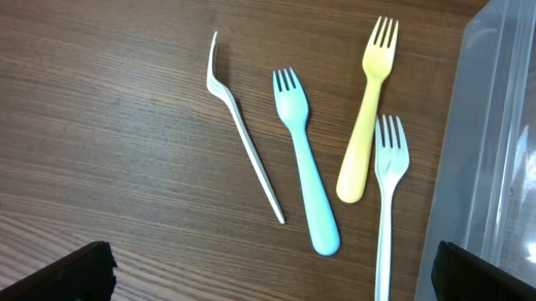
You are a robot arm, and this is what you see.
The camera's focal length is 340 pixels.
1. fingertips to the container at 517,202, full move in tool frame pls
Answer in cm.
Right 19.8 centimeters / down 9.1 centimeters / forward 14.9 centimeters
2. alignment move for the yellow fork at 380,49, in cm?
Right 9.1 centimeters / up 1.6 centimeters
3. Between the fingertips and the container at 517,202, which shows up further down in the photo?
The fingertips
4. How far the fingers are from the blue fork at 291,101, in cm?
Approximately 19.1 centimeters
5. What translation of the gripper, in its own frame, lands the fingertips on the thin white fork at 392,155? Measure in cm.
Right 9.3 centimeters / down 5.5 centimeters / forward 16.2 centimeters
